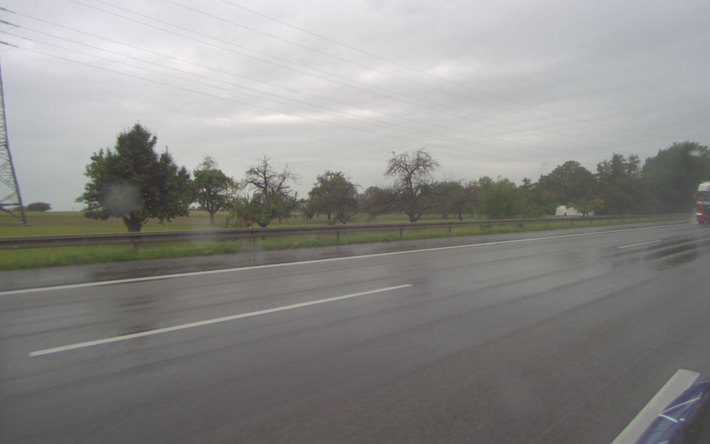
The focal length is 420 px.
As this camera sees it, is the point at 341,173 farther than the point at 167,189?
Yes

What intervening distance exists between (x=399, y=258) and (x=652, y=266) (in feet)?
19.6

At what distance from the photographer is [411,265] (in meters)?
10.6

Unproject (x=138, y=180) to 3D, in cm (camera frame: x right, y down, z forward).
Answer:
(-1447, -267, 2749)

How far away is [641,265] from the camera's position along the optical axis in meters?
10.6

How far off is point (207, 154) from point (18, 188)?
2518cm

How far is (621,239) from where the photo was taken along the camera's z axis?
18757mm

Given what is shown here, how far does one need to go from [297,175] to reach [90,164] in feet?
49.0

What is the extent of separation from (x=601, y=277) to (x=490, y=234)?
518 inches

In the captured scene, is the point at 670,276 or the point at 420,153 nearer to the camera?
the point at 670,276

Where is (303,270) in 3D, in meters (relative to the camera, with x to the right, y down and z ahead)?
(-1.16, 1.05, 9.50)

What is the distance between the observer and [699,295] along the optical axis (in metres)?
7.38

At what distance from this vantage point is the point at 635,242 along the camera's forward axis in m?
17.5

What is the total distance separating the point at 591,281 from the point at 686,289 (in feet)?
4.72

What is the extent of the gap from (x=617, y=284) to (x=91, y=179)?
31443 millimetres

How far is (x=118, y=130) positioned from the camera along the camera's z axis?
28.1 m

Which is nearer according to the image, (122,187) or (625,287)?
(625,287)

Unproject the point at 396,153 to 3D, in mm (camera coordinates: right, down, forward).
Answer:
(4620, -7384, 47606)

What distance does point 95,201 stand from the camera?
2695 cm

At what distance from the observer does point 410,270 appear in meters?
9.62

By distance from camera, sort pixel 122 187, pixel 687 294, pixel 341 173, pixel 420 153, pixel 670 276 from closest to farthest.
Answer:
1. pixel 687 294
2. pixel 670 276
3. pixel 122 187
4. pixel 420 153
5. pixel 341 173

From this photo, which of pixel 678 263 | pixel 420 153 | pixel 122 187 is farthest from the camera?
pixel 420 153

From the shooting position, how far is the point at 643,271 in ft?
31.8
